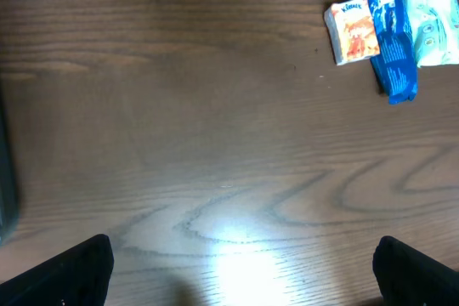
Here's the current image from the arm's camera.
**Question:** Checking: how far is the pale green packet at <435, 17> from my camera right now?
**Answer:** 37 cm

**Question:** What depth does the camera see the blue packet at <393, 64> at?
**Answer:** 36 cm

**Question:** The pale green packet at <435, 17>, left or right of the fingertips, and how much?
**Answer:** right: 26 cm

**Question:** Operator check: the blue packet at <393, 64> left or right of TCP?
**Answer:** right

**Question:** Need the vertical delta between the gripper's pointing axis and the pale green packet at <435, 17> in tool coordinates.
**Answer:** up: 8 cm

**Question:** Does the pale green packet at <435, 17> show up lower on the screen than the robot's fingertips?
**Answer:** no

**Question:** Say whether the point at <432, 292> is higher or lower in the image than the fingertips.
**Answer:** lower

